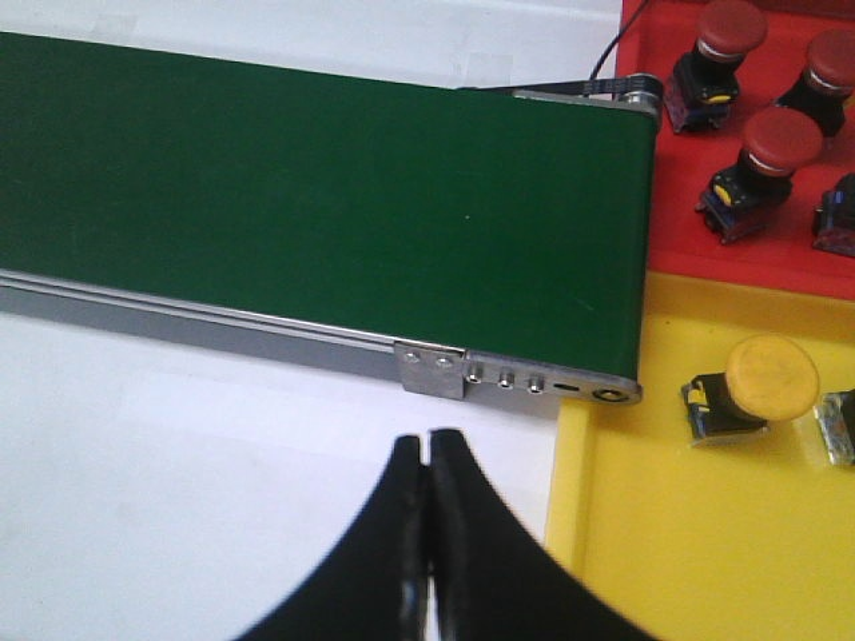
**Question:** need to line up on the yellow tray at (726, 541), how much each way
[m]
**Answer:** right by 0.145 meters, down by 0.152 meters

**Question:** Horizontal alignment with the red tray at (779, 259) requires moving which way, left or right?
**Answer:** right

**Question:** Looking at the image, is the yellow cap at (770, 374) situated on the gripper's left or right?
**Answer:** right

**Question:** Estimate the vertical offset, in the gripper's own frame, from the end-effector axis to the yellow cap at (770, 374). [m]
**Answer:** down by 0.056 meters

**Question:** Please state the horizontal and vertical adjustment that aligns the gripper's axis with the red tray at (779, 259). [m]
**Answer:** right by 0.202 meters, down by 0.039 meters

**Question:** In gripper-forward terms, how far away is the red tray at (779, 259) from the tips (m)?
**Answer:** 0.274 meters

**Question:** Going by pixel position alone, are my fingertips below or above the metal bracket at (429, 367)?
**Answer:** below

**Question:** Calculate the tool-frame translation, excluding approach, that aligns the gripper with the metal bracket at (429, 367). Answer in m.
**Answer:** left by 0.001 meters, down by 0.071 meters

